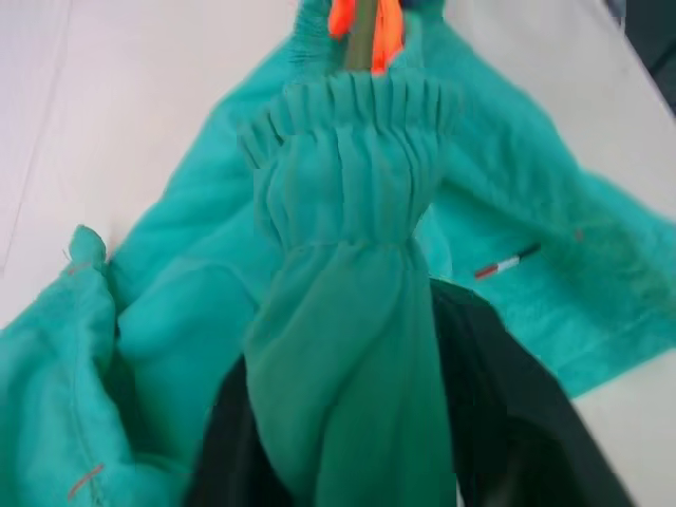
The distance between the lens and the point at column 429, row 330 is 6.3 centimetres.
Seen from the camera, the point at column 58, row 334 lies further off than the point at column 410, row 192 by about 8.3 centimetres.
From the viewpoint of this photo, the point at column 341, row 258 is 6.5 centimetres away.
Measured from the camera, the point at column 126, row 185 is 25.0 centimetres away.
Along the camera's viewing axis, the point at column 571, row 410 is 5.9 centimetres out.
